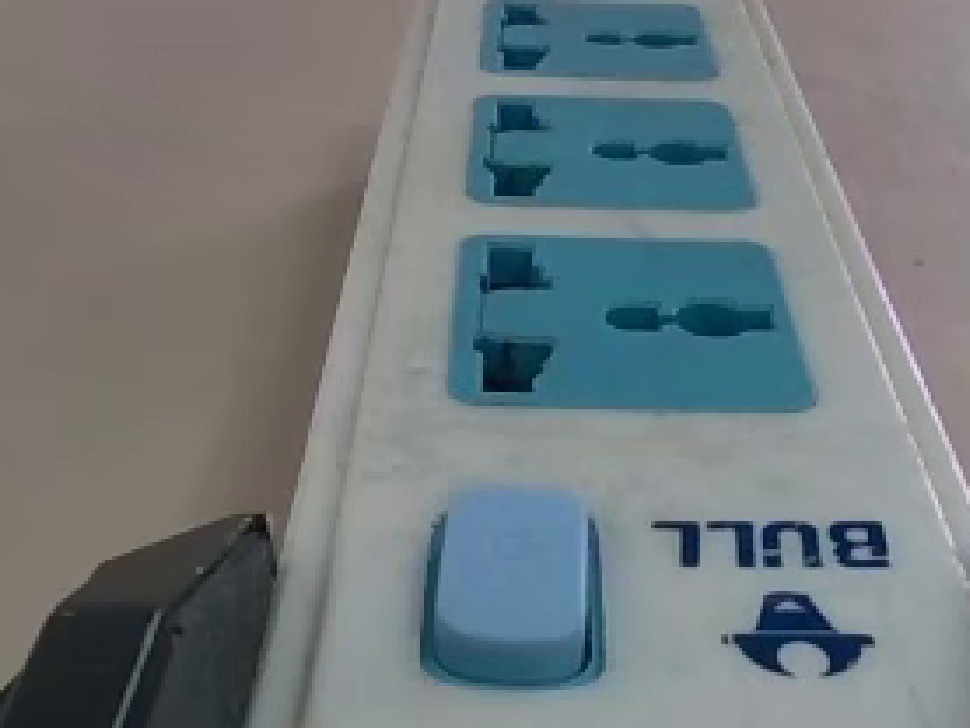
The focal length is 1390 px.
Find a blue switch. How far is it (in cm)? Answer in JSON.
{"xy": [509, 589], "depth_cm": 9.4}
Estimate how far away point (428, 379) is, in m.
0.126
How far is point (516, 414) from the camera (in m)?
0.119
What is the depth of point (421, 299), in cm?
13.9
